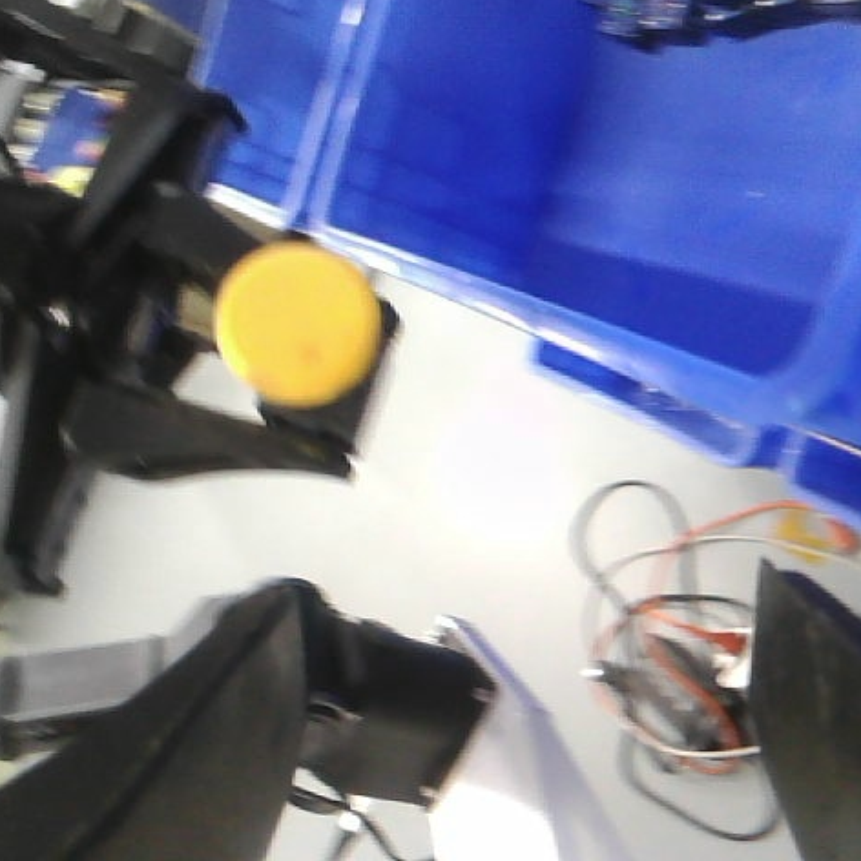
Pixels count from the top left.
The lateral shift required before the jaws line up with the yellow button at [298, 309] is 5cm to the left.
Depth-wise, along the approach, the yellow button at [298, 309] lies in front of the fingers by 11cm.
